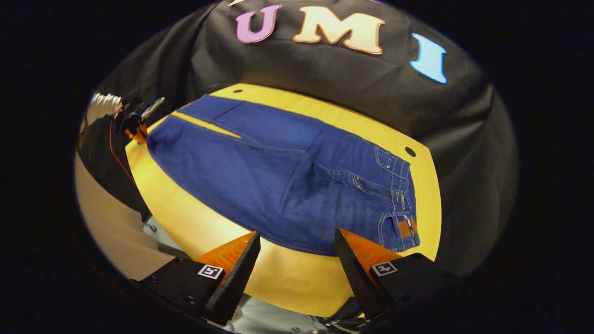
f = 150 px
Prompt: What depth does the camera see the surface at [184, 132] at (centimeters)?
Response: About 36.0 cm

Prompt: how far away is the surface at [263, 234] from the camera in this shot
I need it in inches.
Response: About 8.8 in

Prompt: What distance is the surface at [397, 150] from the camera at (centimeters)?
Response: About 42.3 cm

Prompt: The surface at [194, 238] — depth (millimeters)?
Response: About 197 mm

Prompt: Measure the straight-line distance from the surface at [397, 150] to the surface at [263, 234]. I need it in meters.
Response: About 0.487 m

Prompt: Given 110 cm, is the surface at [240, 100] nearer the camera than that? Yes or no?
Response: Yes

